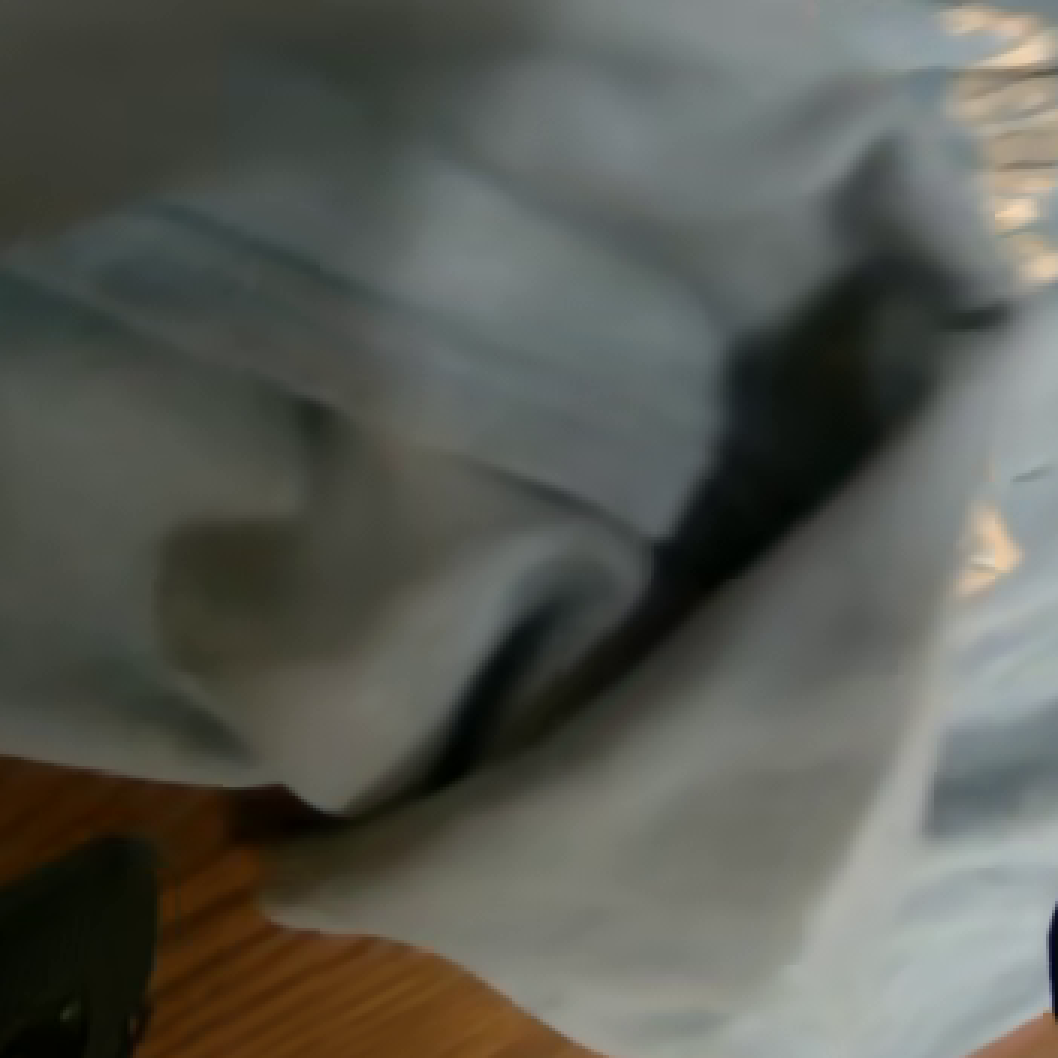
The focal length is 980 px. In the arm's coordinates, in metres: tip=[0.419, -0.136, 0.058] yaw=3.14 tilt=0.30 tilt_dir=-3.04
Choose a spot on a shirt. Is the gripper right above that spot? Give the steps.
Shirt: at (640, 664)
Spot straight below the gripper: (490, 607)
Offset right in the image ≈ 0.025 m
Offset up in the image ≈ -0.015 m
Image right, in the arm's axes = (cos(yaw), sin(yaw)) = (cos(3.14), sin(3.14)) = (-1.000, 0.002)
Image up, in the arm's axes = (-sin(yaw), cos(yaw)) = (-0.002, -1.000)
Move = offset right × image right + offset up × image up = 0.025 × (-1.000, 0.002) + (-0.015) × (-0.002, -1.000) = (-0.025, 0.015) m
Goal = tip + move = (0.419, -0.136) + (-0.025, 0.015) = (0.394, -0.121) m
Distance to move = √((-0.025)² + 0.015²) = 0.029 m
Lined up (within 0.02 m)? 0.029 ≥ 0.02, so no
